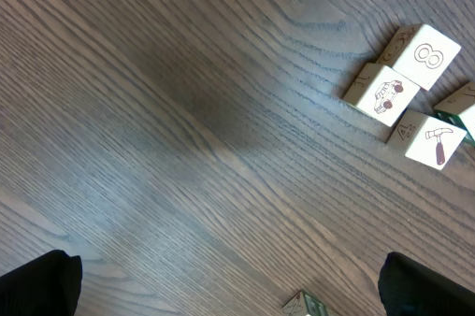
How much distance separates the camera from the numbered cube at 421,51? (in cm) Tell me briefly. Relative to the camera, the numbered cube at 421,51 sits at a depth of 18.5 centimeters.
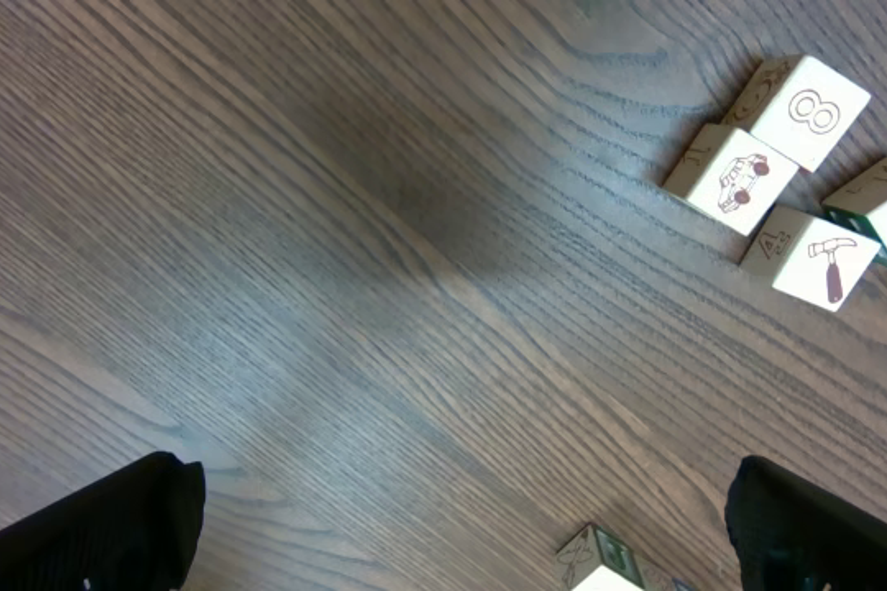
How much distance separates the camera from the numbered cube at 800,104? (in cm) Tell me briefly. Relative to the camera, the numbered cube at 800,104 sits at a depth of 18.5 centimeters.
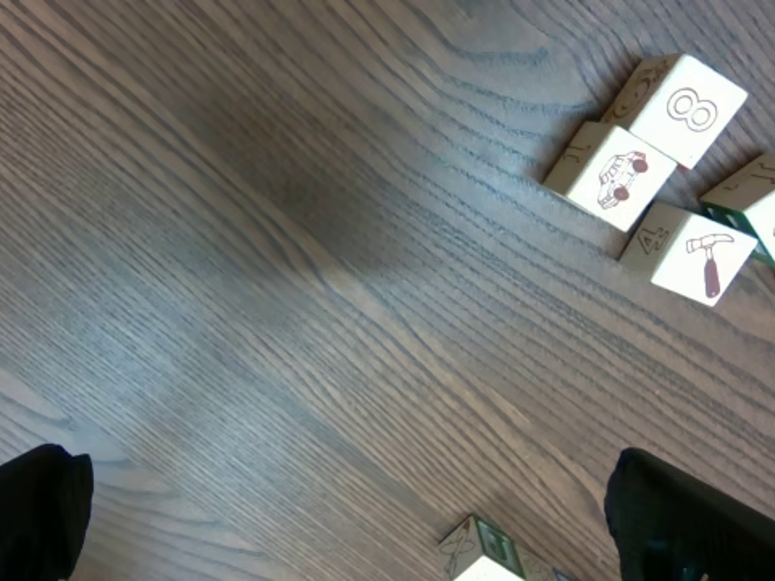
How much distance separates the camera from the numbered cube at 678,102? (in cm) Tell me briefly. Relative to the camera, the numbered cube at 678,102 sits at a depth of 18.5 centimeters.
